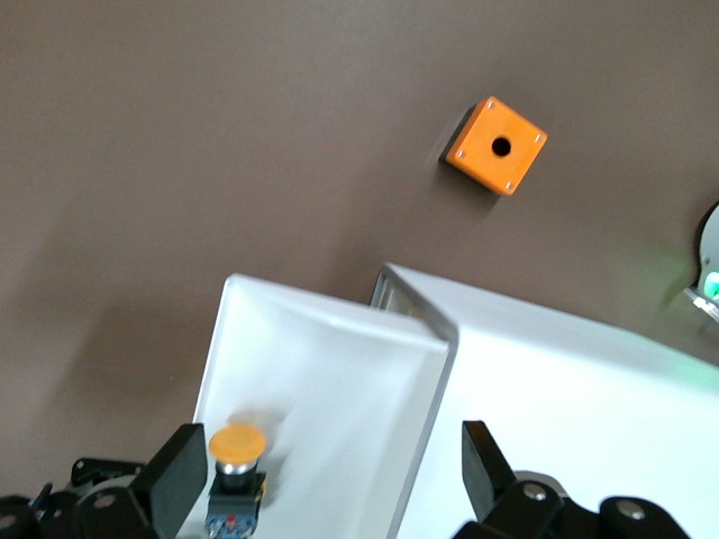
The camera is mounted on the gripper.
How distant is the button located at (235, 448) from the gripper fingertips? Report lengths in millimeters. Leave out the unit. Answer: 167
